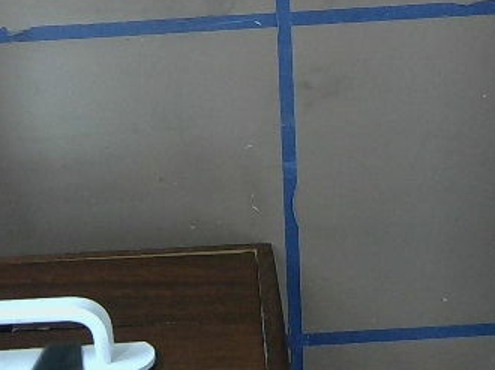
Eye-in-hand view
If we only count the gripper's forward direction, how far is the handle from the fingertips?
179 millimetres
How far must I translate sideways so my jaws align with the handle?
left: 101 millimetres
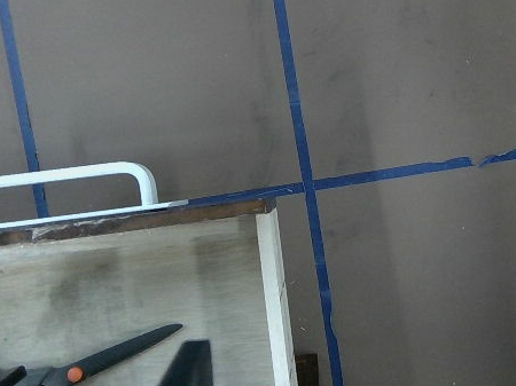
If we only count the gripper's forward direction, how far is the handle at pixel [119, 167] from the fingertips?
191 millimetres
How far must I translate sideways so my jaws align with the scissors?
left: 210 millimetres
